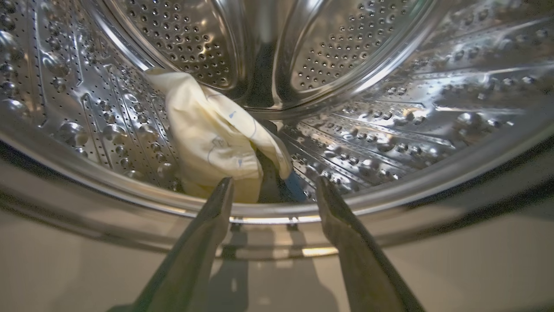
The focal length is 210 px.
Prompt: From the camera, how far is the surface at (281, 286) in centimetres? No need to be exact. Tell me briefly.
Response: Roughly 15 centimeters from the viewpoint.

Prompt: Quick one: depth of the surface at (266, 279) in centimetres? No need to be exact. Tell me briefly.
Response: Approximately 15 centimeters.

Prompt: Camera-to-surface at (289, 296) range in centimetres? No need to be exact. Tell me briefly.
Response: Maybe 14 centimeters.

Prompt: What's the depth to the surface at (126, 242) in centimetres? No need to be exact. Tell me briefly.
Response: Estimated at 13 centimeters.

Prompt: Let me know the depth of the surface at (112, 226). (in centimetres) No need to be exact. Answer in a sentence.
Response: The surface at (112, 226) sits about 13 centimeters away.

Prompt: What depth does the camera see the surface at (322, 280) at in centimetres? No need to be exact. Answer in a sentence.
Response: It's about 15 centimeters away.

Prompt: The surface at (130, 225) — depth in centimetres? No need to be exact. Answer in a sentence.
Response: I'd estimate 14 centimeters.

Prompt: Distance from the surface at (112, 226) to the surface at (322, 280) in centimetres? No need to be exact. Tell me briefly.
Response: About 14 centimeters apart.

